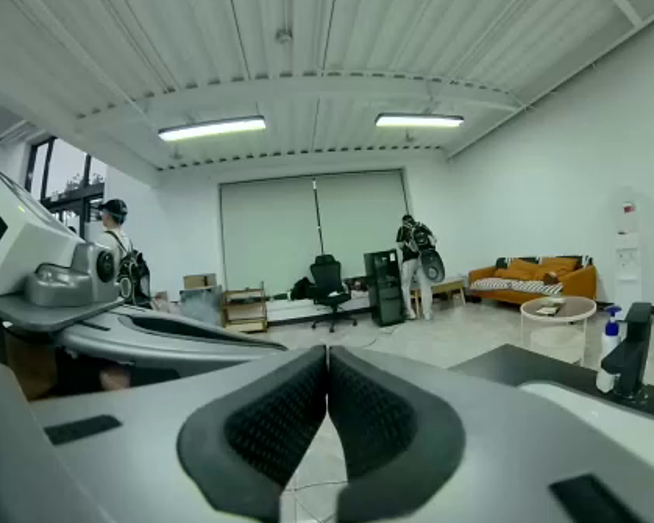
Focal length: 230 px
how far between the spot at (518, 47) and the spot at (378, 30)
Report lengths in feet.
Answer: Best guess: 5.3 ft.
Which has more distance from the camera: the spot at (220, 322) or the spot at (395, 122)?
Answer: Looks like the spot at (220, 322).
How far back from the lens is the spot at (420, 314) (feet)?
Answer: I'd say 11.5 ft.
